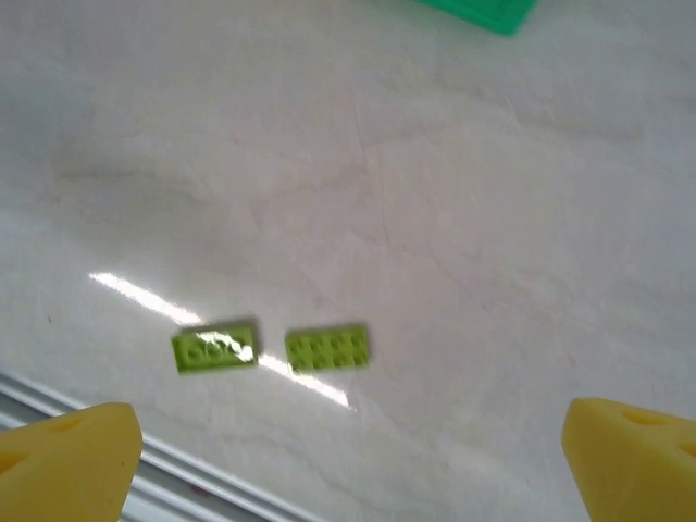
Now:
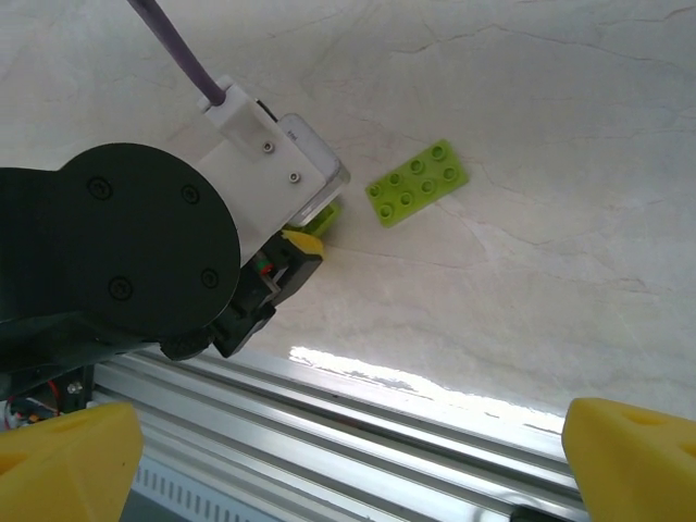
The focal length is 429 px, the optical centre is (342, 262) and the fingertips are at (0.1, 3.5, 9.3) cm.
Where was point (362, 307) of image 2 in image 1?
[248, 421]
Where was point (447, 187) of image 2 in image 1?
[351, 367]
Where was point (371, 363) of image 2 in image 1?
[241, 464]
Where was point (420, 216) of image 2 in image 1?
[322, 376]
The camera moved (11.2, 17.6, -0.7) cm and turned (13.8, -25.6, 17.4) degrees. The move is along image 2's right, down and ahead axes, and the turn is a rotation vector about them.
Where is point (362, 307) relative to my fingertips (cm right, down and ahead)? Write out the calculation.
Same point in image 1: (248, 421)
Lens distortion: small
With the camera's turn undone = (248, 421) rotated by (-13.8, 25.6, -17.4) degrees = (521, 554)
Parallax in y = 554 - 307 = 247 px
Pixels from centre = 554 - 262 = 292 px
Depth = (focal length * move down - pixels from centre * move ahead) / parallax = (429 * 17.6 - 292 * (-0.7)) / 247 = (7550.4 - (-204.4)) / 247 = 7754.8 / 247 = 31.4 cm
Right of the camera = (x - centre x) * depth / focal length = (362 - 342) * 31.4 / 429 = 1.5 cm
Down from the camera = (y - centre y) * depth / focal length = (307 - 262) * 31.4 / 429 = 3.3 cm
From the fingertips = (right, down, depth) - fingertips = (1.5, 3.3, 31.4) - (0.1, 3.5, 9.3) = (1.4, -0.2, 22.1) cm
If I closed now, would that point be between the fingertips? no
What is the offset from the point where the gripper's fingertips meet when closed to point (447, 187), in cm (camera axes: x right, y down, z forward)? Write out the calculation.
Same point in image 1: (351, 367)
Lens distortion: small
With the camera's turn undone = (351, 367) rotated by (-13.8, 25.6, -17.4) degrees = (629, 468)
Parallax in y = 468 - 187 = 281 px
Pixels from centre = 468 - 262 = 206 px
Depth = (focal length * move down - pixels from centre * move ahead) / parallax = (429 * 17.6 - 206 * (-0.7)) / 281 = (7550.4 - (-144.2)) / 281 = 7694.6 / 281 = 27.4 cm
Right of the camera = (x - centre x) * depth / focal length = (447 - 342) * 27.4 / 429 = 6.7 cm
Down from the camera = (y - centre y) * depth / focal length = (187 - 262) * 27.4 / 429 = -4.8 cm
From the fingertips = (right, down, depth) - fingertips = (6.7, -4.8, 27.4) - (0.1, 3.5, 9.3) = (6.6, -8.3, 18.1) cm
If I closed now, would that point be between the fingertips? no
